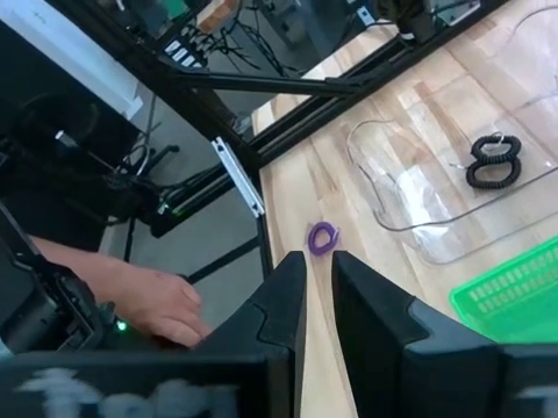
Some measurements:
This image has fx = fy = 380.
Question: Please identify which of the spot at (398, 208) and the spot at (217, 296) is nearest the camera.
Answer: The spot at (398, 208)

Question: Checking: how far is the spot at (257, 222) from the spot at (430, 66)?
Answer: Around 14.6 inches

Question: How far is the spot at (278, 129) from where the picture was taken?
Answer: Around 28.2 inches

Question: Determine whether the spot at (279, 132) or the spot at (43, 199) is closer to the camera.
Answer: The spot at (279, 132)

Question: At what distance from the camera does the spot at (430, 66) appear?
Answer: Around 22.9 inches

